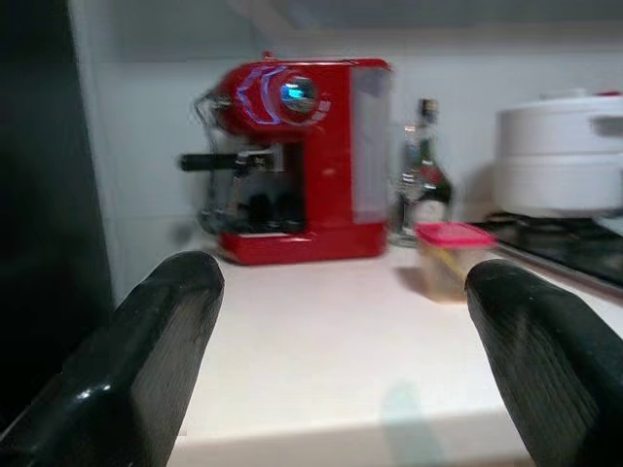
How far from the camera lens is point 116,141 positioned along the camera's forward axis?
715 millimetres

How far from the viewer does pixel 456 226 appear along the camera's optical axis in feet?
1.44

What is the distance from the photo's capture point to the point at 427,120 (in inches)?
26.72

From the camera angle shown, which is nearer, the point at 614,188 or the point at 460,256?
the point at 460,256

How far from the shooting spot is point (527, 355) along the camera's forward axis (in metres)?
0.07

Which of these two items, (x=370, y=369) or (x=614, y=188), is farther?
(x=614, y=188)

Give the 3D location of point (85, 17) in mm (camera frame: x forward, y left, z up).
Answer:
(662, 382, 369)

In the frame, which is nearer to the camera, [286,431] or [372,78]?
[286,431]

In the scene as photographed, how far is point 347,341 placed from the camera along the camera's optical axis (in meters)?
0.31

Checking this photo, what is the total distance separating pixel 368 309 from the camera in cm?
37.5

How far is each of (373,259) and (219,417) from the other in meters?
0.38

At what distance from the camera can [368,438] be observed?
0.739 ft

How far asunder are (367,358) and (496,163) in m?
0.49

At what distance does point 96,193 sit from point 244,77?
1.142 feet

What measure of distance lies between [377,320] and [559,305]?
28.6cm

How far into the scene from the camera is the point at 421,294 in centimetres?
40.7

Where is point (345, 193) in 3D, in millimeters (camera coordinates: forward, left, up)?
(555, -47, 60)
